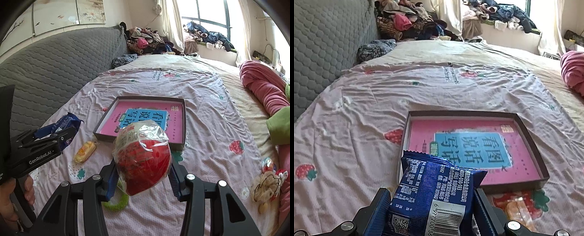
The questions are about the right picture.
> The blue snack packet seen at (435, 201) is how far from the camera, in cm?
About 10.0 cm.
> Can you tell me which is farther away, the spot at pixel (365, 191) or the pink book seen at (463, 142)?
The pink book seen at (463, 142) is the farther one.
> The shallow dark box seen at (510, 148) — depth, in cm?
Approximately 39.0 cm.
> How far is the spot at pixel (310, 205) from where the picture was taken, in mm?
Around 235 mm.
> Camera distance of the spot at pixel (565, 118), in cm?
It's roughly 51.6 cm from the lens.
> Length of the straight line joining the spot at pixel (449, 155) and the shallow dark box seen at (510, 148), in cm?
Around 15.2 cm, point to point.
